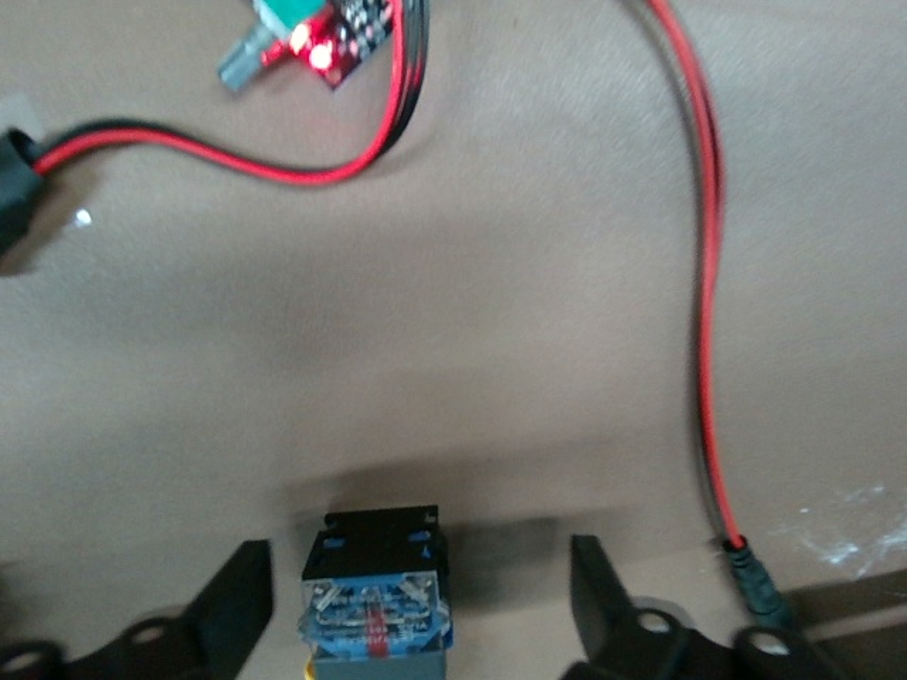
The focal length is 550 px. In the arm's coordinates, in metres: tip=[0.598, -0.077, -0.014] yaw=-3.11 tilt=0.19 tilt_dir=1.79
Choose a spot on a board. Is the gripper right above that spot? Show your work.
Board: at (305, 43)
Spot straight below the gripper: (423, 553)
Gap right in the picture ~ -0.019 m
Gap up in the picture ~ 0.135 m
Picture right, in the arm's axes = (cos(yaw), sin(yaw)) = (cos(-3.11), sin(-3.11)) = (-1.000, -0.032)
Picture up, in the arm's axes = (-sin(yaw), cos(yaw)) = (0.032, -1.000)
Move = gap right * picture right + gap up * picture up = -0.019 * (-1.000, -0.032) + 0.135 * (0.032, -1.000) = (0.023, -0.134) m
Target = tip + move = (0.598, -0.077) + (0.023, -0.134) = (0.621, -0.211) m
Distance to move = sqrt(0.023**2 + (-0.134)**2) = 0.136 m
Lined up (within 0.02 m)? 0.136 >= 0.02, so no
